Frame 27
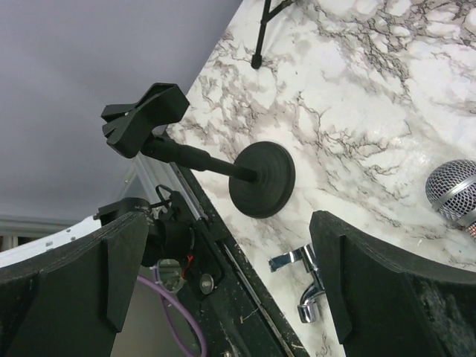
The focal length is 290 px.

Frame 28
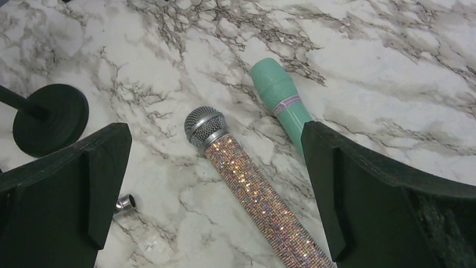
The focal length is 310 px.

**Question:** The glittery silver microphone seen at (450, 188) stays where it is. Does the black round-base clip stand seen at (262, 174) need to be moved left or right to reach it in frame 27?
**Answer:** Right.

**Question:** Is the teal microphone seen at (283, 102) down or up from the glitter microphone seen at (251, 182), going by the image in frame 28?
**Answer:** Up.

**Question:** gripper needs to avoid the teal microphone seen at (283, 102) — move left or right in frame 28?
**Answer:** Left.

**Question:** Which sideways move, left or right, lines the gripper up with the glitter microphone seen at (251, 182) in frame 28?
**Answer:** Right.

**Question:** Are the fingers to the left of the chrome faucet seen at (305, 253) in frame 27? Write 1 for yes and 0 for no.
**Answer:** 1

